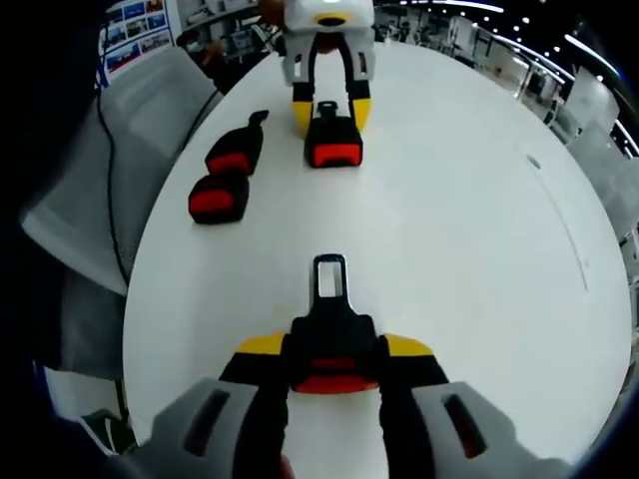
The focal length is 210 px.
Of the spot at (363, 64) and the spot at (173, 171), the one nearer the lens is the spot at (363, 64).
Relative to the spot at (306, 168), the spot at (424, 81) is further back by 17.1cm.
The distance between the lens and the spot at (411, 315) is 13.2cm.
